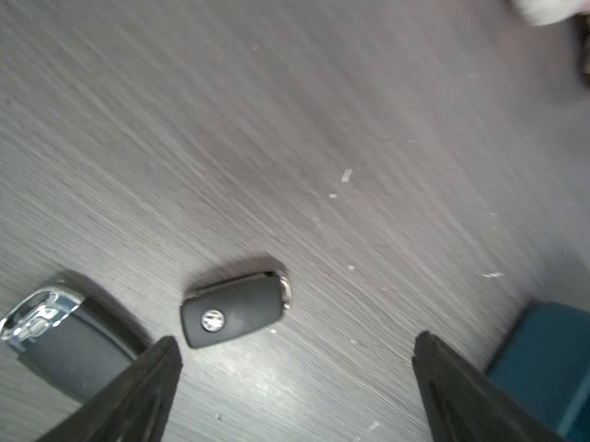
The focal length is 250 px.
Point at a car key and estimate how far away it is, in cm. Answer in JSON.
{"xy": [235, 310], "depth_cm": 15.5}
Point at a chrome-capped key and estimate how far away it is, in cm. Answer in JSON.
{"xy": [56, 330], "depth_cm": 13.2}
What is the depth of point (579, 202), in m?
0.280
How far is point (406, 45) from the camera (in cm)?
19.5
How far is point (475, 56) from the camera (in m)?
0.216
